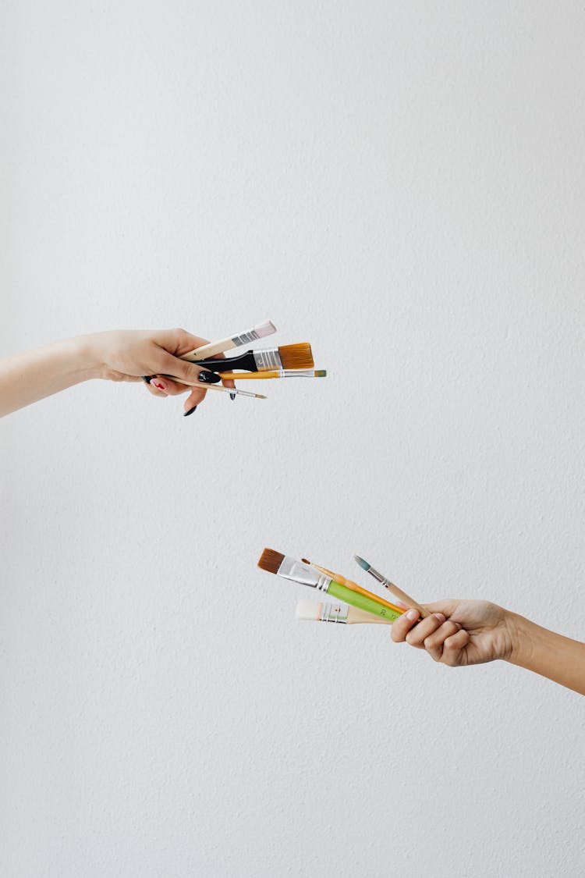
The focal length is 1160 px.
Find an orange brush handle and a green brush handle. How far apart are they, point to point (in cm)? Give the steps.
Orange brush handle: pixel (359, 589), depth ~ 103.6 cm
Green brush handle: pixel (360, 602), depth ~ 103.0 cm
Difference in the image plane ~ 1.0 cm
Depth difference = 103.6 - 103.0 = 0.6 cm
Total distance = sqrt(difference in the image plane**2 + depth difference**2) = sqrt(1.0**2 + 0.6**2) = 1.2 cm
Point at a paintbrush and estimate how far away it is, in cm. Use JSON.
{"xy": [321, 582], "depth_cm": 101.8}
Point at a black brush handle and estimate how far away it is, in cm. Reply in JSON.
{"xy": [231, 364], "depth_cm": 106.2}
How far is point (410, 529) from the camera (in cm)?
123.4
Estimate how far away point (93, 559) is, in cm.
130.4
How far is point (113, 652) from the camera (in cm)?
130.7
